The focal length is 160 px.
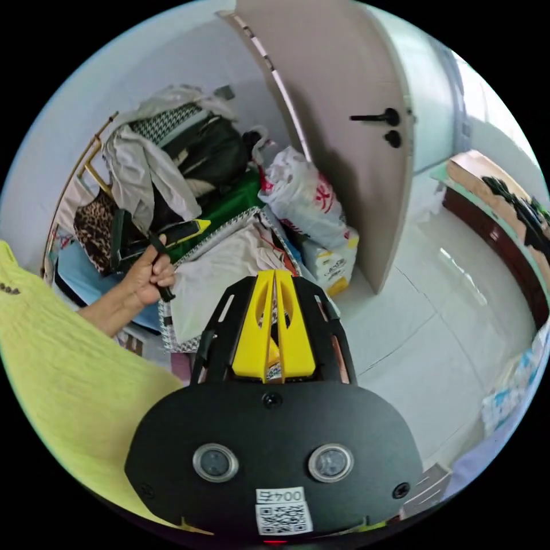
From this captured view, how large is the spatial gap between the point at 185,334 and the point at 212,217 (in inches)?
21.24

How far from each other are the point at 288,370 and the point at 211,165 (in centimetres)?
81.8

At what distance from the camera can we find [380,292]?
138.6 cm

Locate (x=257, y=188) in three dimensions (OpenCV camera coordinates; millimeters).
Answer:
(-93, -443, 702)

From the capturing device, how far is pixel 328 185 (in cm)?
73.7

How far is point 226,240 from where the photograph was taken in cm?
66.8

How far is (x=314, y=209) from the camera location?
75.4 cm

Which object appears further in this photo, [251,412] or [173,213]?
[173,213]

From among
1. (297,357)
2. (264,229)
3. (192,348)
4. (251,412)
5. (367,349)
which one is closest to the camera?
(251,412)

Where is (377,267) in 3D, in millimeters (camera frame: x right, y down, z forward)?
(830, -95, 1154)

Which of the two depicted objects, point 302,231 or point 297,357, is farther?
point 302,231

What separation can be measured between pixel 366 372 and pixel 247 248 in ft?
4.87

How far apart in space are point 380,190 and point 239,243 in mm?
776

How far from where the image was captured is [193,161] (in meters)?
0.54

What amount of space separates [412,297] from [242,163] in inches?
70.05

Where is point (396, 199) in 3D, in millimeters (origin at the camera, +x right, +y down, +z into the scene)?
(586, -391, 588)

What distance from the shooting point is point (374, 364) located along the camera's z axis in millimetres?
1196

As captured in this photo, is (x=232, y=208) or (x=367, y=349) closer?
(x=232, y=208)

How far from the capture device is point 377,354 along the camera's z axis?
1.22 m

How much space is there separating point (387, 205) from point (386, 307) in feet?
3.39

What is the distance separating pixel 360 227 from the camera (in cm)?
109.6

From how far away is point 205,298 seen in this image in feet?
1.91

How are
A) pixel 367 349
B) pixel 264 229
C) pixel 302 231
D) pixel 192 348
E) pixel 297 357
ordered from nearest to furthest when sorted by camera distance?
1. pixel 297 357
2. pixel 192 348
3. pixel 264 229
4. pixel 302 231
5. pixel 367 349
